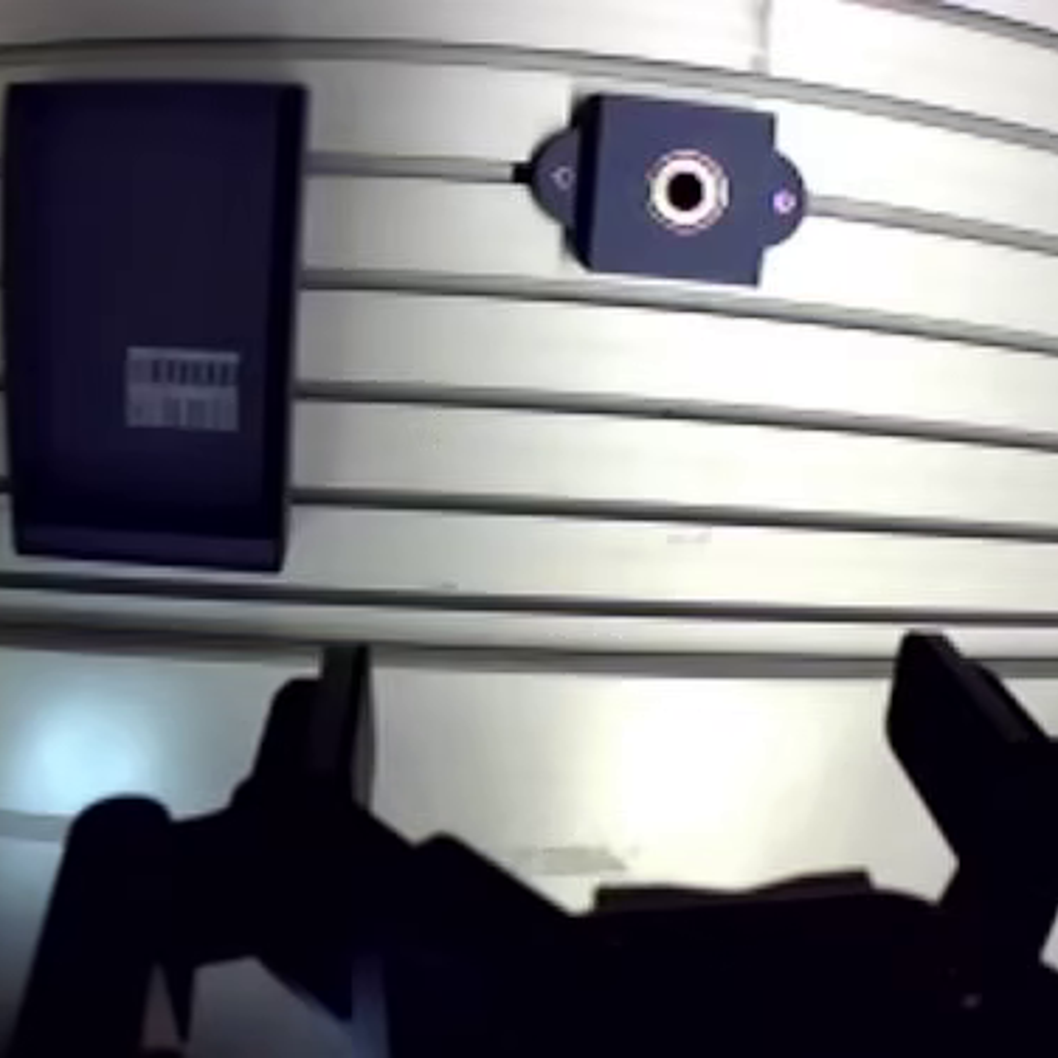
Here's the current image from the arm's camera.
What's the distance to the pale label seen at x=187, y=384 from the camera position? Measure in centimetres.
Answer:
Close to 46.1cm.
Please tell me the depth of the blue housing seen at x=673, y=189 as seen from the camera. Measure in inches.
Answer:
Maybe 16.8in.
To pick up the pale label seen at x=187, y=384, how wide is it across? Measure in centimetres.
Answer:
Looks like 3.5cm.
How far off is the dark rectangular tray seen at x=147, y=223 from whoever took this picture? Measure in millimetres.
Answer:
It's roughly 433mm from the lens.
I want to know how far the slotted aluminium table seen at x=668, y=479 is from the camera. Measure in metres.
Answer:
Roughly 0.492m from the viewpoint.
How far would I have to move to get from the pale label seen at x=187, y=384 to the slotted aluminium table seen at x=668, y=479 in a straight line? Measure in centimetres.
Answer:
My estimate is 22.1cm.
